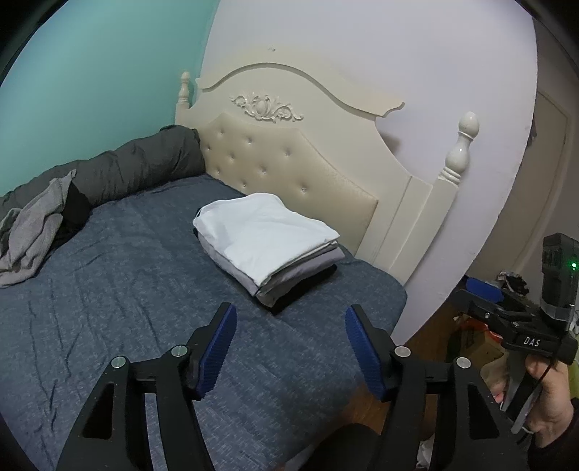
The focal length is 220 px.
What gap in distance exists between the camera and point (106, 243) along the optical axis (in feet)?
1.948

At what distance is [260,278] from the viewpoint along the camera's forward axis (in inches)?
15.46

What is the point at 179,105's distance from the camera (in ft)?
3.398

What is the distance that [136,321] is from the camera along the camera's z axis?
42.8 centimetres

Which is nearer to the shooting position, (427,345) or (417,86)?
(417,86)

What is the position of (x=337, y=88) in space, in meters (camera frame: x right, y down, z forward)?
(0.147, -0.476, 0.542)

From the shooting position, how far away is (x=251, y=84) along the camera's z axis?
720 mm

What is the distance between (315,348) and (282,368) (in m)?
0.089

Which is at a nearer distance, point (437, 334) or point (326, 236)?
point (326, 236)

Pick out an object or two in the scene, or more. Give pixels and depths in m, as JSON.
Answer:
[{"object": "bed", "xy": [126, 283], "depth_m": 0.503}, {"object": "headboard", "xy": [289, 159], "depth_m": 0.767}]

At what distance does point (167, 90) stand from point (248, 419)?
151.5 cm

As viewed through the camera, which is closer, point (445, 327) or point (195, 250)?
point (195, 250)

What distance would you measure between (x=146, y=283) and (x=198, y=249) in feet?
0.691

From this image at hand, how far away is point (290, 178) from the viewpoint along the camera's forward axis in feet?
2.621

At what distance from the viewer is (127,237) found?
64.7 cm

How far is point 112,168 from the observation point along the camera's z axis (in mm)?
752

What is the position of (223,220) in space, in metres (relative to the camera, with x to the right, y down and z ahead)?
(-0.173, -0.064, 0.569)

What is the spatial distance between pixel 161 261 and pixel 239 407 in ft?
1.581
